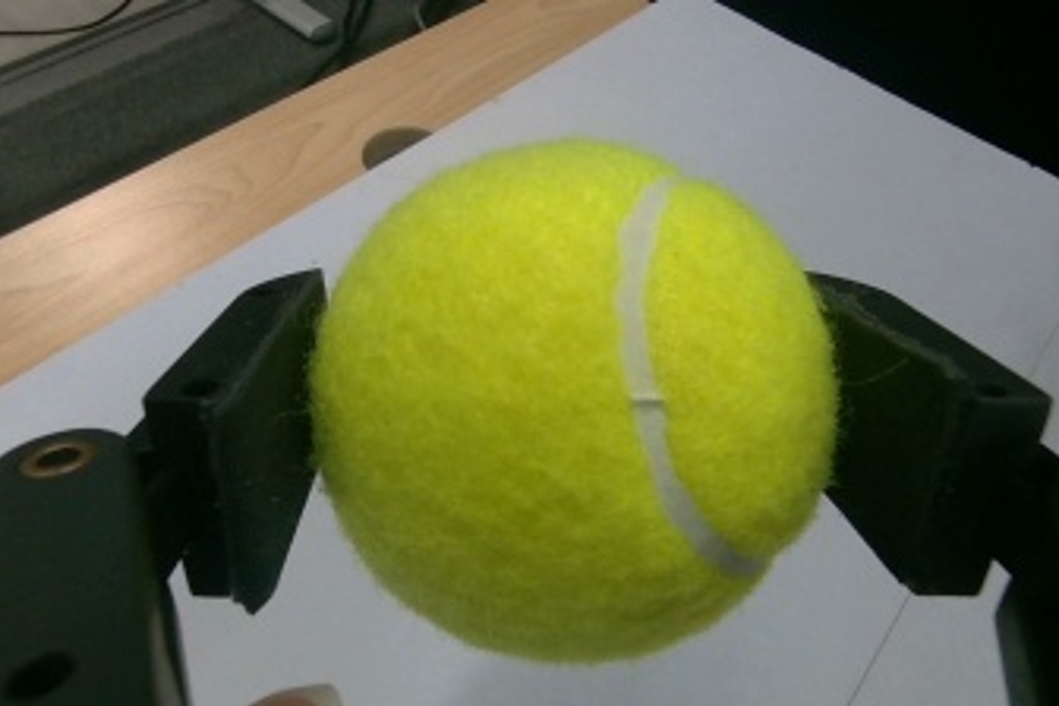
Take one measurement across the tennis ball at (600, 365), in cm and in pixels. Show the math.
Real size ≈ 6.8 cm
Edges: (398, 598), (741, 203)
Size in the image = √((741 - 398)² + (598 - 203)²) = 523 px
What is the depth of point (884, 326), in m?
0.09
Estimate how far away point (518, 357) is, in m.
0.07
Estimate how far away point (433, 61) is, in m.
0.45
